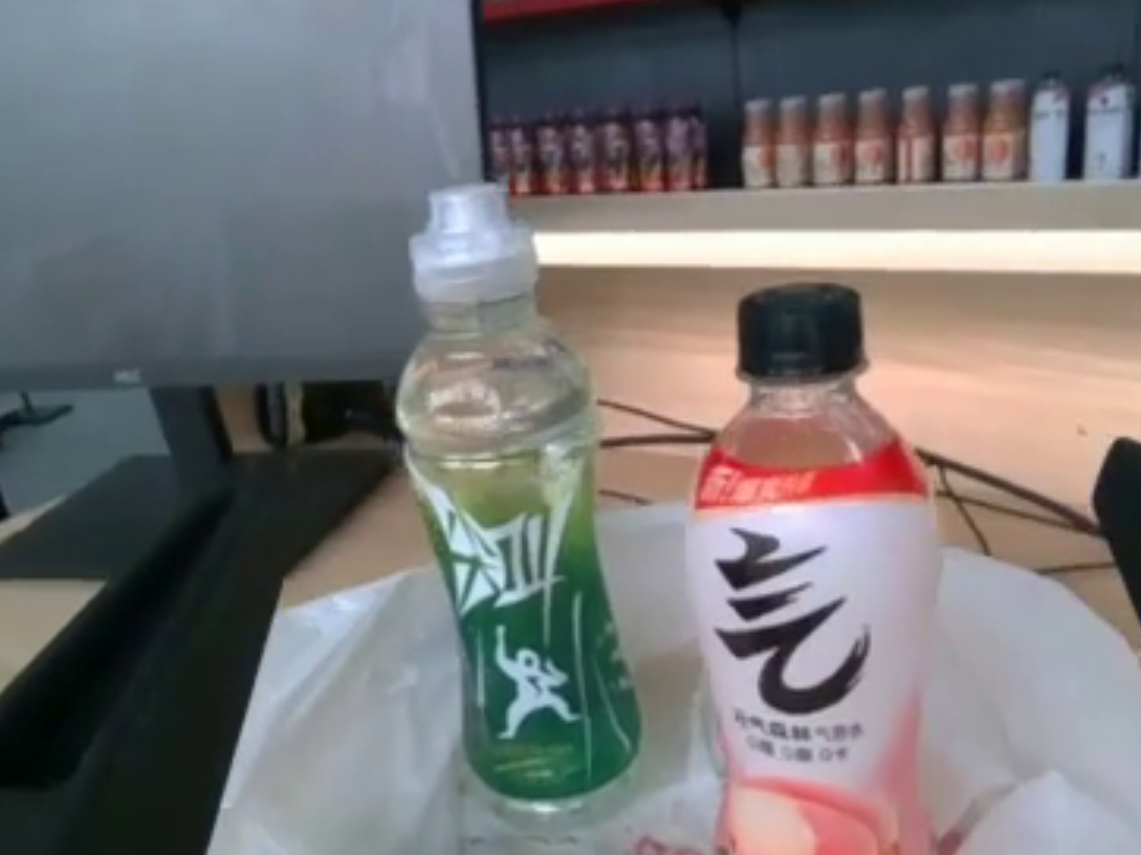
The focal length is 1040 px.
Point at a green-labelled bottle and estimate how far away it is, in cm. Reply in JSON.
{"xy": [498, 419], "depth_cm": 32.4}
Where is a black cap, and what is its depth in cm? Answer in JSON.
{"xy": [799, 315], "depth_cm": 23.8}
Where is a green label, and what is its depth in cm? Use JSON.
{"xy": [548, 689], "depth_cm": 36.9}
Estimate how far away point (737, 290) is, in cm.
63.0
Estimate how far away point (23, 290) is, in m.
0.646
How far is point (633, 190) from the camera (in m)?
2.068
